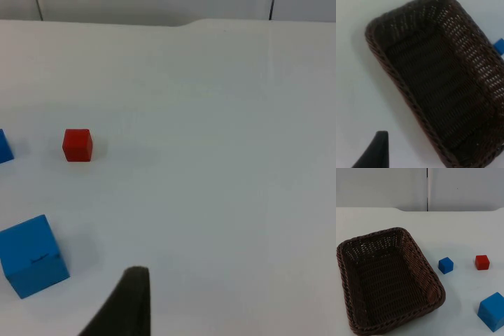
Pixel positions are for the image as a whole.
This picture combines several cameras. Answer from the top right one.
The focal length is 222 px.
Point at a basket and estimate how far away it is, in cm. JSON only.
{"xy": [397, 85], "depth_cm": 36.1}
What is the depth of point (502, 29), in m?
0.52
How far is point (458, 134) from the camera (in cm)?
41.2
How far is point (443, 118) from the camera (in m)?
0.42
